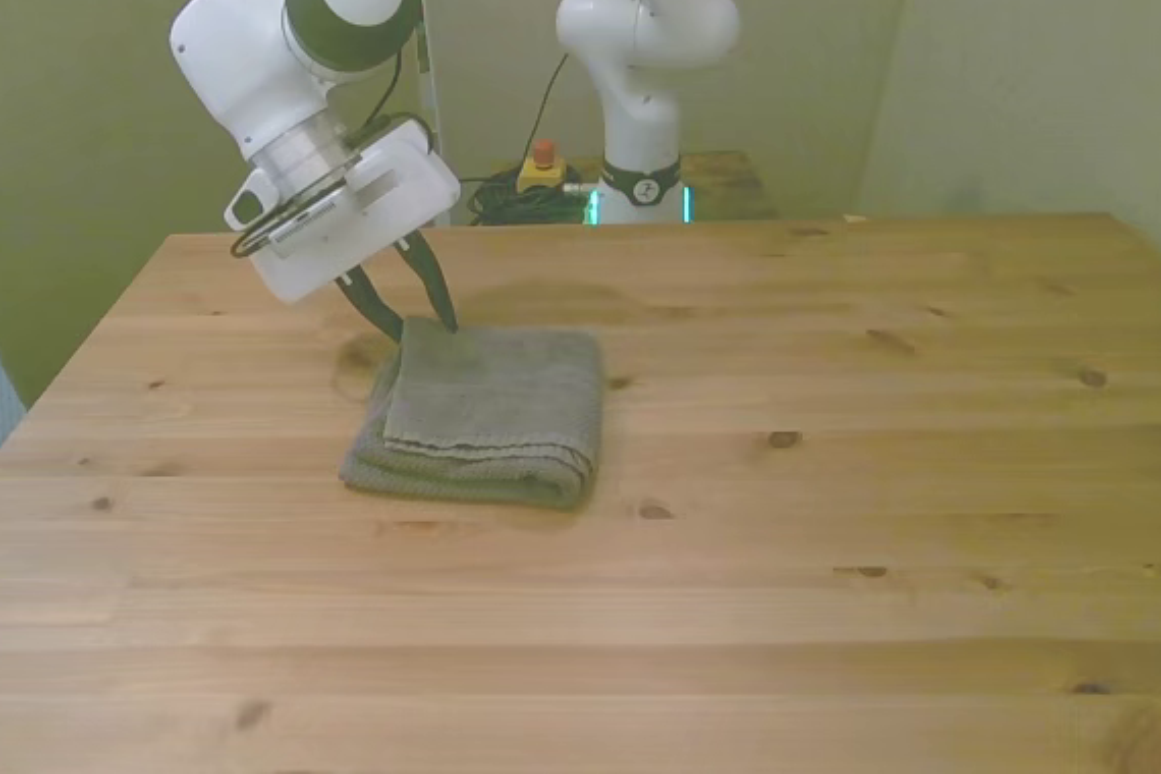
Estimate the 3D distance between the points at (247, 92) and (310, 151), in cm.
6.6
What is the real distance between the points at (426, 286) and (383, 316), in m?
0.054
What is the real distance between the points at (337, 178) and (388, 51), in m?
0.125
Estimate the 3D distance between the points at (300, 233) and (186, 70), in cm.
16.0
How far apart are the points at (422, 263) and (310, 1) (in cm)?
23.7
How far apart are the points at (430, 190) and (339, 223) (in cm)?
8.9
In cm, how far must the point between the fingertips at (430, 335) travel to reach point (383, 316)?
4.7
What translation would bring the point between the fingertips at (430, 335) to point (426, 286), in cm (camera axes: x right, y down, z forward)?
0.0, -4.6, -3.1
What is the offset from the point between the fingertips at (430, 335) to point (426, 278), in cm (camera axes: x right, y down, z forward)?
0.0, -5.3, -3.4
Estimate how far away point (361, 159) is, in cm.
67.7
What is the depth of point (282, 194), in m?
0.672
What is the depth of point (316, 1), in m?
0.579
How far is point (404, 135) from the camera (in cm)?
67.6
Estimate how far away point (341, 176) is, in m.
0.686
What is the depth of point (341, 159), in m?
0.673
